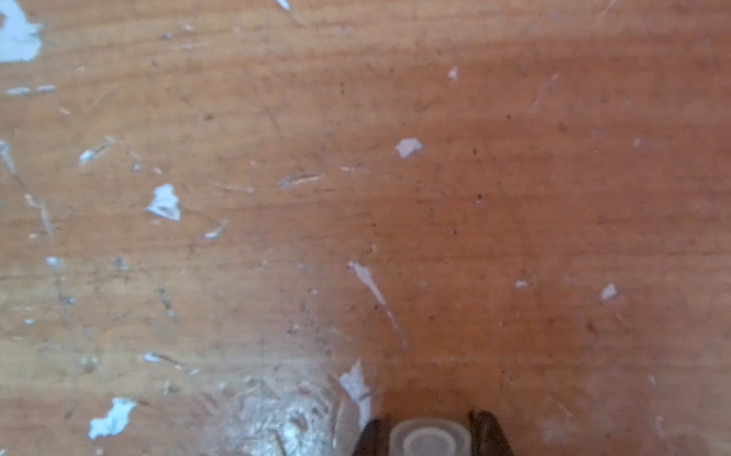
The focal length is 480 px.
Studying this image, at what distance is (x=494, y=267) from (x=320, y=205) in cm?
3.6

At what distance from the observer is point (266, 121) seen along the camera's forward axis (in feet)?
0.321

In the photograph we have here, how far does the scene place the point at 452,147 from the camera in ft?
0.300

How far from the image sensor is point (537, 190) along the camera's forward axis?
90 millimetres

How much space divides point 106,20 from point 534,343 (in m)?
0.104

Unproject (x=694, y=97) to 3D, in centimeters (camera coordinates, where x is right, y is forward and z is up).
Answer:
(6.2, 8.1, 2.3)

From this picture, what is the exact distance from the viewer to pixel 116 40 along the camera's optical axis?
0.101 m

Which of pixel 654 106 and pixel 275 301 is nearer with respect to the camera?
pixel 654 106

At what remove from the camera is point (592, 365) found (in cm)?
9.3

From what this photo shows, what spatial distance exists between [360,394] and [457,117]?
56mm

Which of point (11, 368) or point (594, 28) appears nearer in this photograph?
point (594, 28)

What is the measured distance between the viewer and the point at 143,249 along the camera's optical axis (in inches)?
4.23

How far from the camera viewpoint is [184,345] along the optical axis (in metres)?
0.109

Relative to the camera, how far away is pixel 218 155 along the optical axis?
101 millimetres

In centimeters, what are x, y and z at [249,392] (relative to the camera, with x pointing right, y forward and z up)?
(-2.3, 10.8, -3.1)

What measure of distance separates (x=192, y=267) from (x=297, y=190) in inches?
1.05

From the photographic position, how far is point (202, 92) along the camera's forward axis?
9.9cm

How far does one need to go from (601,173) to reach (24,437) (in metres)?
0.132

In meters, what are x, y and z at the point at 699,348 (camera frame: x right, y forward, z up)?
(0.065, 0.089, -0.022)

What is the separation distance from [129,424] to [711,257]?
123 mm
